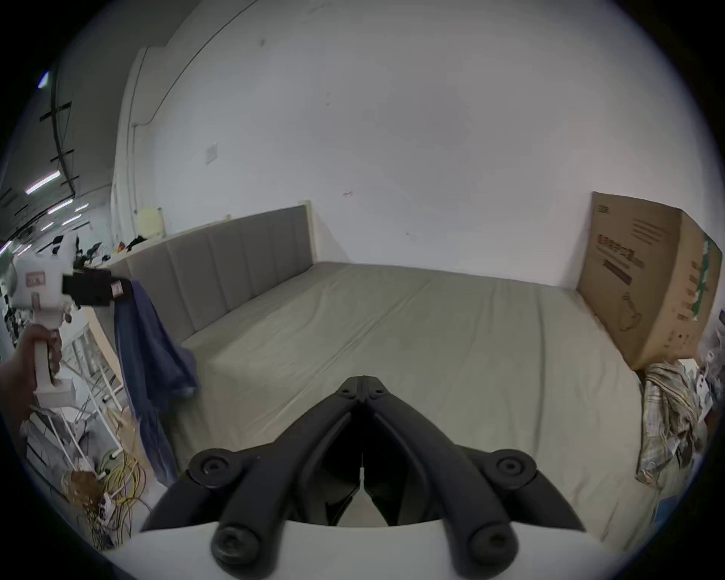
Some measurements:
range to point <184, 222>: 1.96 meters
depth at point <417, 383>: 0.43 meters
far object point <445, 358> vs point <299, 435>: Point <445, 358>
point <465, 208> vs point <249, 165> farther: Point <249, 165>
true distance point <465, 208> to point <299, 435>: 1.04 meters
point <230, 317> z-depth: 0.74 meters
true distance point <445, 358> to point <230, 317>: 0.77 meters
